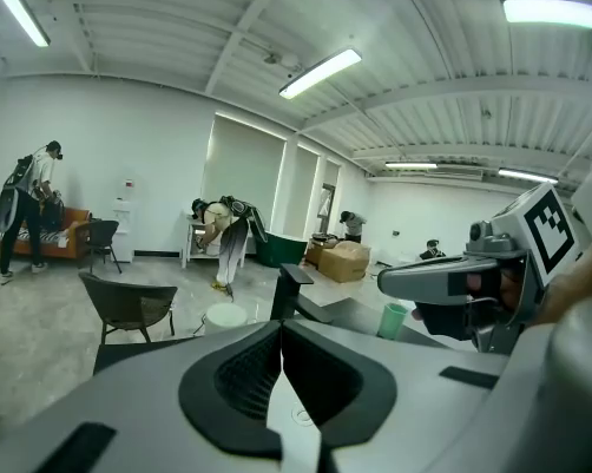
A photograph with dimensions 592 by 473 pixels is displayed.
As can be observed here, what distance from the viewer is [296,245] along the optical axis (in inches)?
134.38

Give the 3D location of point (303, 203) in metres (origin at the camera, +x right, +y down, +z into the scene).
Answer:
(0.189, -0.792, 4.226)

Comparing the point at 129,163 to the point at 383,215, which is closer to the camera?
the point at 129,163

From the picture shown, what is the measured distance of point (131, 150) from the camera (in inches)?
69.76

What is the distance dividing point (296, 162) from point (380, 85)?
2.30 meters

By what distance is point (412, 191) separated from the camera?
14.279 feet

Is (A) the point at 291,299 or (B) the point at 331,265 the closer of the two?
(A) the point at 291,299

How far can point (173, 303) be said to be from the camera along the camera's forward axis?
144.6 cm

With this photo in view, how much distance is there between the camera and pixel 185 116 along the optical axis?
7.064 ft

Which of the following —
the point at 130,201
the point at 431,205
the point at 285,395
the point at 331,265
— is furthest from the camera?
the point at 431,205

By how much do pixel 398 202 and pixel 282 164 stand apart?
132.23 inches

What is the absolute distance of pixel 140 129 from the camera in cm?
177.8

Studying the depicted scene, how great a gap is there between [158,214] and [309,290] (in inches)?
101.59

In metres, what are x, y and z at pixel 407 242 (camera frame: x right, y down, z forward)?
(2.997, 0.162, 4.454)

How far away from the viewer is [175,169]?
2269mm

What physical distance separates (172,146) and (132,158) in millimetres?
632

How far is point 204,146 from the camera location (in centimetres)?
248.9

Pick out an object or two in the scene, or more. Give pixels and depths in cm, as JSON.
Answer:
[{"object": "green cup", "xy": [394, 319], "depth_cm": 45.8}, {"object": "white cup", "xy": [224, 316], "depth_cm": 30.4}]
